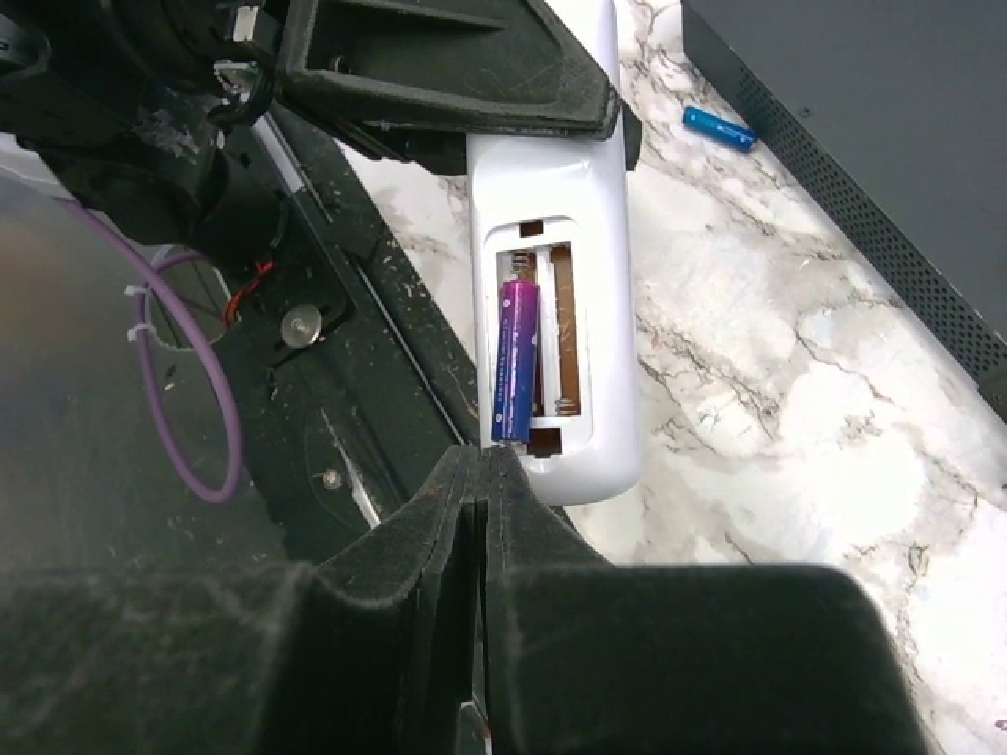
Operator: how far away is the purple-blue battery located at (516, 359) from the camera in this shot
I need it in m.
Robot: 0.158 meters
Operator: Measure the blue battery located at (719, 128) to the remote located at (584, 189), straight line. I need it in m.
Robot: 0.221 meters
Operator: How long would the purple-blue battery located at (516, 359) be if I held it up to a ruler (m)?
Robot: 0.042 meters
